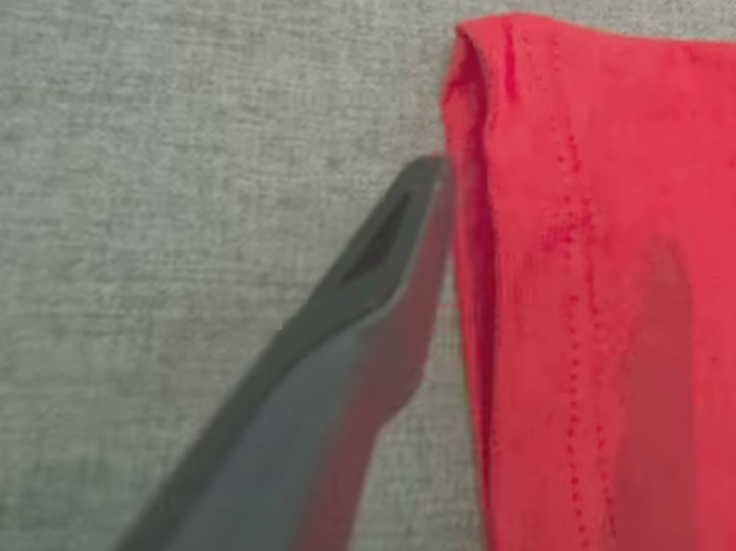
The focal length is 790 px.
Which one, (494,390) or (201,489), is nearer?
(201,489)

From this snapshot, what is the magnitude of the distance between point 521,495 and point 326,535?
0.042m

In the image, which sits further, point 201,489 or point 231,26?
point 231,26

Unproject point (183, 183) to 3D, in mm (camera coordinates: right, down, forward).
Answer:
(-24, -13, 117)

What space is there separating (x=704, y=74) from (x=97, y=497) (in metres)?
0.110

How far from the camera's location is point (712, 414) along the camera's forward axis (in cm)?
11.5

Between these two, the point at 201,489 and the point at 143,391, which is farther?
the point at 143,391

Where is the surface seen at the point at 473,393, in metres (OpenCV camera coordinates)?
(0.015, 0.017, 0.115)

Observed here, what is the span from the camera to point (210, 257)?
0.378 ft

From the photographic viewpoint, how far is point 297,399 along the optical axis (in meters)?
0.079

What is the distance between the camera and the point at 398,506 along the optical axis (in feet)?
0.366

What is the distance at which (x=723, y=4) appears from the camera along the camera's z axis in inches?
5.23

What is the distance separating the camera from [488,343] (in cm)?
11.7

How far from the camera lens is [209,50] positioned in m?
0.121

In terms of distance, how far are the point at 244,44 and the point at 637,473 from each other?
0.085m

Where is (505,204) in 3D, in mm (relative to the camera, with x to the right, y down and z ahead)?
(20, -10, 118)

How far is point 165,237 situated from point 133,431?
0.024m

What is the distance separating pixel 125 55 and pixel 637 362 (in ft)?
0.284

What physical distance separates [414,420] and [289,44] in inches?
2.30

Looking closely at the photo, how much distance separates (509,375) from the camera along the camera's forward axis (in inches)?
4.51

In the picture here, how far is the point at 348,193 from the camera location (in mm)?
119
